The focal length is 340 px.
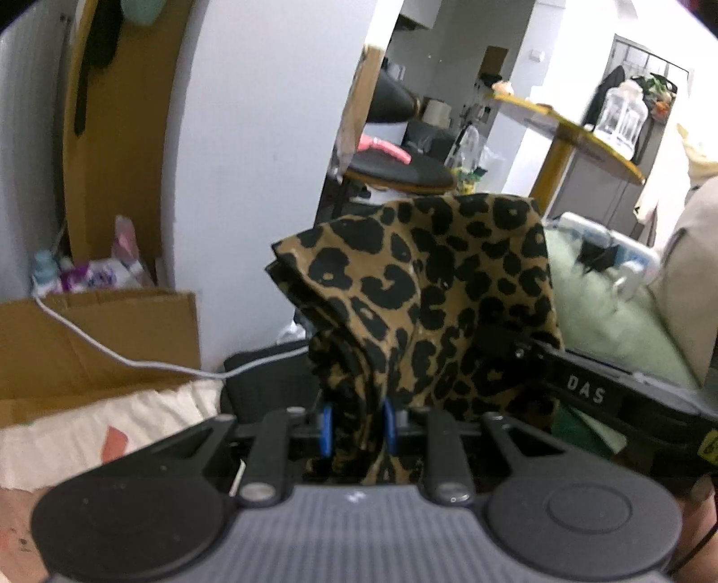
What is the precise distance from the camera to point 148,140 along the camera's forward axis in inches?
20.33

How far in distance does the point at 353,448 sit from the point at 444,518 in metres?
0.083

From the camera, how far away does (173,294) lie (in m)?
0.435

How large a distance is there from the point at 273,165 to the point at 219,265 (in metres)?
0.172

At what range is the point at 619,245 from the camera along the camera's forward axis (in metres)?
0.352

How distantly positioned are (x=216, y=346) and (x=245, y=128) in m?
0.380

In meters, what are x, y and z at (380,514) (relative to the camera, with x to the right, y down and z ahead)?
(0.004, 0.036, 0.050)

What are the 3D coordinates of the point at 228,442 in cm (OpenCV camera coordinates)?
(-3.6, 3.7, 8.1)

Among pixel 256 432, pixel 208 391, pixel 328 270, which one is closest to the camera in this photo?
pixel 256 432

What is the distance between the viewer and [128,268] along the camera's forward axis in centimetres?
44.4

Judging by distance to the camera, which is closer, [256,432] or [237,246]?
[256,432]

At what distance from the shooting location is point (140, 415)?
0.454 metres

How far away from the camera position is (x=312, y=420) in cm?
10.3

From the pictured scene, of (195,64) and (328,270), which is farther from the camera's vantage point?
(195,64)

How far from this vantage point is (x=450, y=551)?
39 mm

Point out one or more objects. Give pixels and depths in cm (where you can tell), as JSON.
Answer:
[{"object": "white cable", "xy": [170, 367]}, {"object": "leopard-print garment", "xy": [431, 287]}, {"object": "cardboard box", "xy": [153, 329], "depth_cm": 44.2}, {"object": "yellow-legged round table", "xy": [570, 135]}]

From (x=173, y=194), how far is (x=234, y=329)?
27.6cm

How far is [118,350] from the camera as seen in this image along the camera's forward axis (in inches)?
16.50
